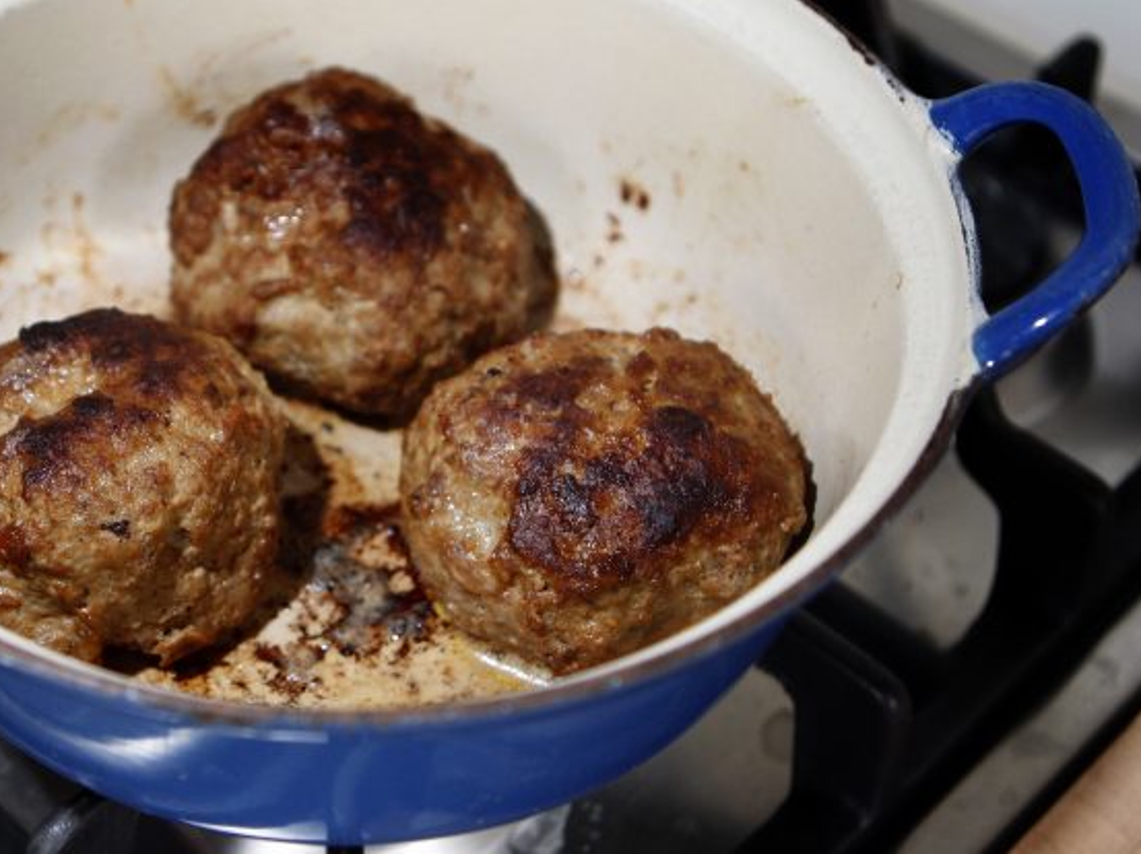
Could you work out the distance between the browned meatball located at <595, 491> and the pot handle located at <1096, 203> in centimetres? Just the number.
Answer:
10.8
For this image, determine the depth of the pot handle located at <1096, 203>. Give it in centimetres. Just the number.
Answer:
45.9
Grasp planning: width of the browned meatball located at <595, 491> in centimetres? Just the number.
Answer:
7.9
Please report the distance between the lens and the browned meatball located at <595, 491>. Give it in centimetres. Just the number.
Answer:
48.7
